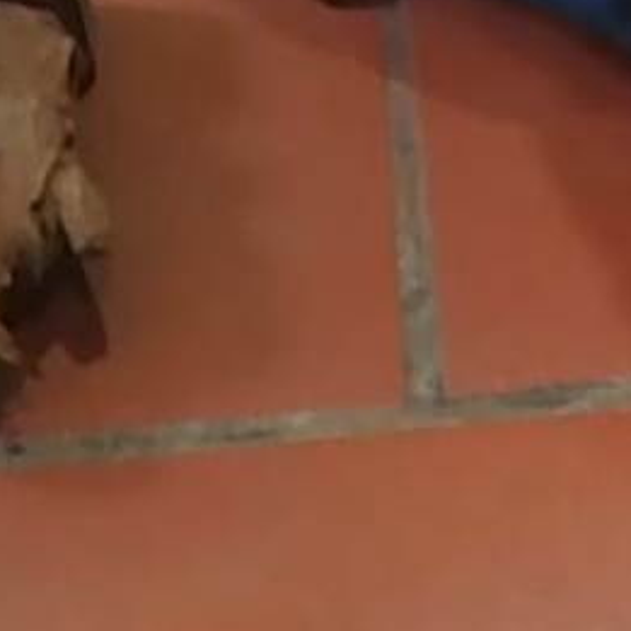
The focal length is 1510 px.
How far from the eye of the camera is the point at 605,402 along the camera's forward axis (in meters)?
0.742

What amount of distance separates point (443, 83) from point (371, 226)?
104mm

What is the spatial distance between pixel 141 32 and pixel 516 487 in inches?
17.26

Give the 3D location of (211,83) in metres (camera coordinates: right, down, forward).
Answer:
(-0.065, -0.147, 0.971)

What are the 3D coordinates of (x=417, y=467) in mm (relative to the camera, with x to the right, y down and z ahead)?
(49, 73, 722)

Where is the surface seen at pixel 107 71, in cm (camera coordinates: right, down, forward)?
(-12.8, -15.1, 95.3)

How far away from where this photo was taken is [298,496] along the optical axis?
0.717 meters

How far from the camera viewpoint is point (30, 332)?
2.653ft

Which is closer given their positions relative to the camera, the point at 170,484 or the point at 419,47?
the point at 170,484

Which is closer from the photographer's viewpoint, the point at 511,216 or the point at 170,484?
the point at 170,484

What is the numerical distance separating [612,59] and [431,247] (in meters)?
0.163

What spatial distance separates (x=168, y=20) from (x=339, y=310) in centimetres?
26.9

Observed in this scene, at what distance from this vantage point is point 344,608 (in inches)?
26.48

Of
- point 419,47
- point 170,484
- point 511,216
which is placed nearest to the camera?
point 170,484

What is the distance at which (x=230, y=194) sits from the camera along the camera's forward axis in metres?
0.917

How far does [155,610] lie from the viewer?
0.681m

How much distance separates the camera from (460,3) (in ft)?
3.080

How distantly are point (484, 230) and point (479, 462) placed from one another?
0.550 feet

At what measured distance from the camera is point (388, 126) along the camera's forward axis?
90.7cm

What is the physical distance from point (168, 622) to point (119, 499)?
80 mm

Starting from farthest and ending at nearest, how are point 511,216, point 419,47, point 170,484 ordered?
point 419,47 → point 511,216 → point 170,484

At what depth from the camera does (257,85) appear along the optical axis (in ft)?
3.159
